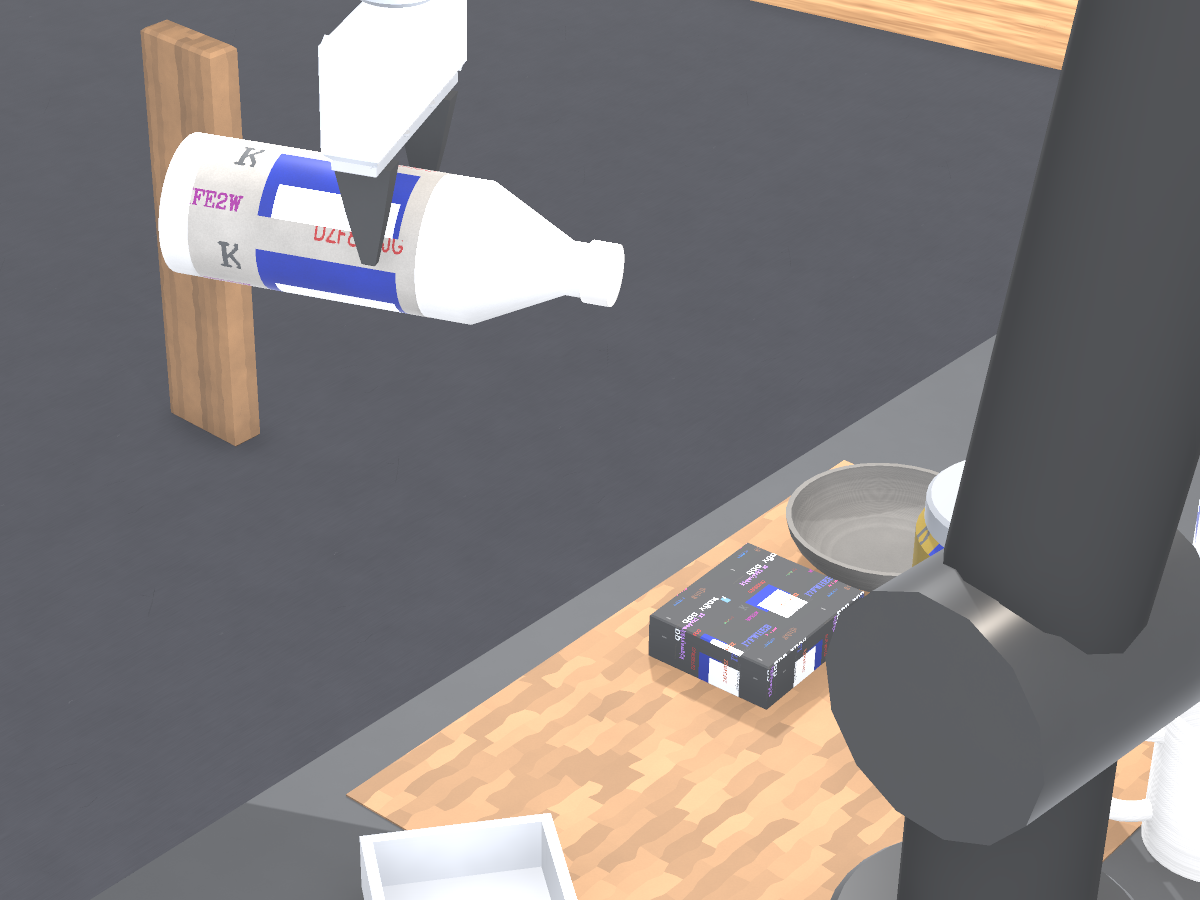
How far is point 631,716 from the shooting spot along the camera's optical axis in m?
1.320

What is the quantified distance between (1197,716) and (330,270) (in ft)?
1.506

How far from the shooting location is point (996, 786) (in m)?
1.012

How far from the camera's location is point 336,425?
3069 mm

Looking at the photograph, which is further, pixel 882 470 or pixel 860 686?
pixel 882 470

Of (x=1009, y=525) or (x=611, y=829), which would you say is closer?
(x=1009, y=525)

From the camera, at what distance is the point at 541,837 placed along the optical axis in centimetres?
120.8

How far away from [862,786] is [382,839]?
241mm

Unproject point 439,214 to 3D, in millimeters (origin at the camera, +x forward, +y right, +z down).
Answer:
(1230, -75, -110)

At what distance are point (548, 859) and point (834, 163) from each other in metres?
2.598

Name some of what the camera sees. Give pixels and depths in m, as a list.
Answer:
- bottle (424,250): 1.229 m
- mug (1171,797): 1.209 m

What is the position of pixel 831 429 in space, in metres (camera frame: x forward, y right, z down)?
(3.079, 0.270, -0.024)

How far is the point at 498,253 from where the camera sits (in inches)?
48.35

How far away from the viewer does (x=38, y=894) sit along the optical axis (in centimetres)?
236.4

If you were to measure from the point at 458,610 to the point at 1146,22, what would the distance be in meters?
1.949

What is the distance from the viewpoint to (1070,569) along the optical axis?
0.980 m

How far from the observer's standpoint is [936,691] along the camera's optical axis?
1018mm

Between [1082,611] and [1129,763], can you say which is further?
[1129,763]
